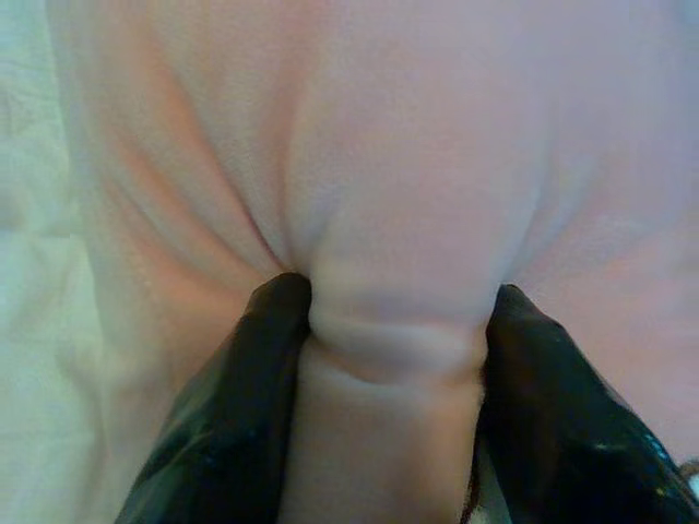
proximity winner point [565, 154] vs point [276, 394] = Point [276, 394]
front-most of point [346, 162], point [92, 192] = Point [346, 162]
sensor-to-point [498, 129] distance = 0.075 m
